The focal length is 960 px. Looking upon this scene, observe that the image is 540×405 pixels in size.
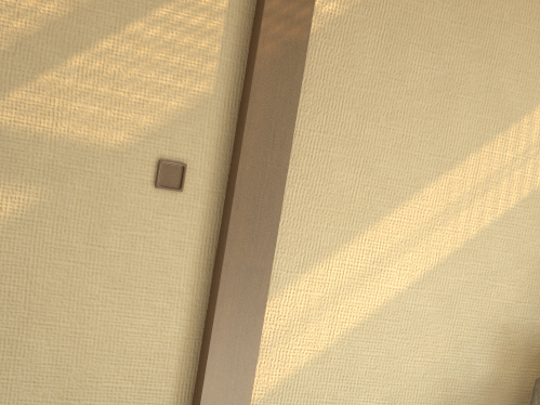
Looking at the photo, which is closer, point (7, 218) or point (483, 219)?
point (7, 218)

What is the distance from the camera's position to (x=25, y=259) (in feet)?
10.4

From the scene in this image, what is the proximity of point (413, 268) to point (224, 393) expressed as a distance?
2.97 ft

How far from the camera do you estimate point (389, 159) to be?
3.65 m

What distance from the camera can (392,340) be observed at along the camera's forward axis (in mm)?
3705

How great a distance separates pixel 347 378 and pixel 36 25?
170 cm

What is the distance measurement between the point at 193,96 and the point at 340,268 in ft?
2.78

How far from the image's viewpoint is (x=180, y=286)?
3368 millimetres

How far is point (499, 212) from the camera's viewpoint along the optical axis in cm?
386

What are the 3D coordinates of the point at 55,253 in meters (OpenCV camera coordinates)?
(-0.71, 0.17, 3.19)

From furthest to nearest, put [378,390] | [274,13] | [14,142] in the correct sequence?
[378,390] → [274,13] → [14,142]

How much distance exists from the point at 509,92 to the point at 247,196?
123 cm

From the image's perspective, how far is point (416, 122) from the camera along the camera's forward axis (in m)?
3.69

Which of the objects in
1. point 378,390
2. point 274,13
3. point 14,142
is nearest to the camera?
point 14,142

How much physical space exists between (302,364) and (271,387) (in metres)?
0.15

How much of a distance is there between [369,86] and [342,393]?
1168 millimetres

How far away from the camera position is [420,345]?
376 centimetres

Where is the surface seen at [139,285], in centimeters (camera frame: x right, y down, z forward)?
(-45, 29, 331)

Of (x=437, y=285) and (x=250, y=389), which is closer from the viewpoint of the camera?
(x=250, y=389)

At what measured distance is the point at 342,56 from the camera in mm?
3554

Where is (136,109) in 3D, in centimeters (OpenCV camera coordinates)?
(-45, -31, 327)

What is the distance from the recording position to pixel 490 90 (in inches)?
150

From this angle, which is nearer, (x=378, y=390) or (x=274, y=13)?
(x=274, y=13)
